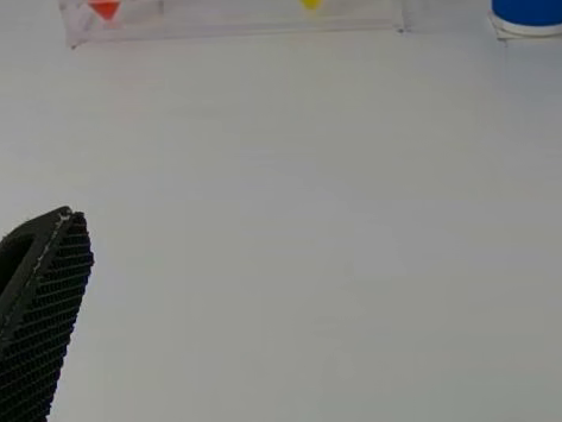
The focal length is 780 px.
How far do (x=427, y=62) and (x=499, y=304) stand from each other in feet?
0.758

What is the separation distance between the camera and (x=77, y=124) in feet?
1.514

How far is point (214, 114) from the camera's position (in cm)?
45.9

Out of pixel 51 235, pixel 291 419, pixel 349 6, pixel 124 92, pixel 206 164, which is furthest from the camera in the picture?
pixel 349 6

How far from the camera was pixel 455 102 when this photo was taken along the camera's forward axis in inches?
17.84

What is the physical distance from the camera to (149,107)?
47.3 cm

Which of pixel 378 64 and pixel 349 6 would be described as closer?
pixel 378 64

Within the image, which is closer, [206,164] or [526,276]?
[526,276]

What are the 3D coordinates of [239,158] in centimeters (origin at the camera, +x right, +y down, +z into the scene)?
(-2.1, -2.7, 41.6)

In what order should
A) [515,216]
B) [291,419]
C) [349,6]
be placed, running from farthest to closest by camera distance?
[349,6] → [515,216] → [291,419]

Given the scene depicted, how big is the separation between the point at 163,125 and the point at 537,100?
0.218 m

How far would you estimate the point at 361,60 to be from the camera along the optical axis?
1.664 feet

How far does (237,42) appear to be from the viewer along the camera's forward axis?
545 millimetres

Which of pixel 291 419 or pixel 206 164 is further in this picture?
pixel 206 164

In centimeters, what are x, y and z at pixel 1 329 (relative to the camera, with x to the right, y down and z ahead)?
(-3.4, 1.5, 9.5)

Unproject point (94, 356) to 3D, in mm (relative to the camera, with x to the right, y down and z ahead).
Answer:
(-72, 57, 303)

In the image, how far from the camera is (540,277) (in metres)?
0.321

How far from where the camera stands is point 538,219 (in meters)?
0.354

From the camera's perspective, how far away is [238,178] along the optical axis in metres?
0.401

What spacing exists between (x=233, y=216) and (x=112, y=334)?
8.9 cm

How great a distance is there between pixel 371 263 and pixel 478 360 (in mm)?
70

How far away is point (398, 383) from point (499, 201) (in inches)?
5.05
